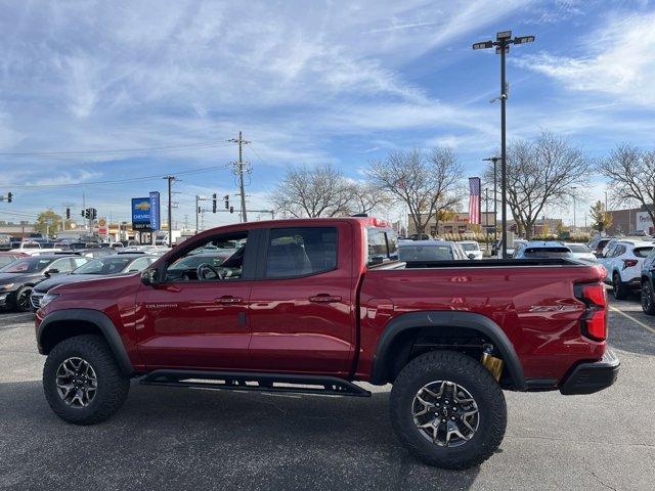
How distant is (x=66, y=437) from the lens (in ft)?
14.7

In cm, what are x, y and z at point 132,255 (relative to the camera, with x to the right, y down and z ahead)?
(-463, 23, 1234)

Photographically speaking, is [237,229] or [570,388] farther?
[237,229]

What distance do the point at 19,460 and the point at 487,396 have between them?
11.7 ft

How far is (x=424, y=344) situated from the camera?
4043mm

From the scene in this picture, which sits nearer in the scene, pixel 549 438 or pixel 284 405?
pixel 549 438

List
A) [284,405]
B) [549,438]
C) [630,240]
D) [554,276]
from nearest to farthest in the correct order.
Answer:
[554,276]
[549,438]
[284,405]
[630,240]

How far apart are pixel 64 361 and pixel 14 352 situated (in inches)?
162

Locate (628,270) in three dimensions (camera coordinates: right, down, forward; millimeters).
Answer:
(7654, 637, 13203)

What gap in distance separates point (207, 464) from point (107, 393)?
1336 mm

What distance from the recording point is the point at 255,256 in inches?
175

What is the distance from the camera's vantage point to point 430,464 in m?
3.79

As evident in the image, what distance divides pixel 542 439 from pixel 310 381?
202 cm

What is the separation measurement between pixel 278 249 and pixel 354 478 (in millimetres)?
1881

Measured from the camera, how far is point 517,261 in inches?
186

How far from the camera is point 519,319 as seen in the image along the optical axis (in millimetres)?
3678

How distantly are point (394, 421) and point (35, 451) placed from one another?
2.88 meters

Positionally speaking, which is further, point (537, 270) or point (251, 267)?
point (251, 267)

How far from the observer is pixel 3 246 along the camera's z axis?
137 ft

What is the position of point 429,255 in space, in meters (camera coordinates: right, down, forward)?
(2.21, 0.21, 11.30)

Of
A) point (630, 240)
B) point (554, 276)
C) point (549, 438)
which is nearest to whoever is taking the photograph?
point (554, 276)

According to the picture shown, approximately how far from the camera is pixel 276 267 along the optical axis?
437 centimetres

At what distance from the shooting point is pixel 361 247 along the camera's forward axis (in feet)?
13.9
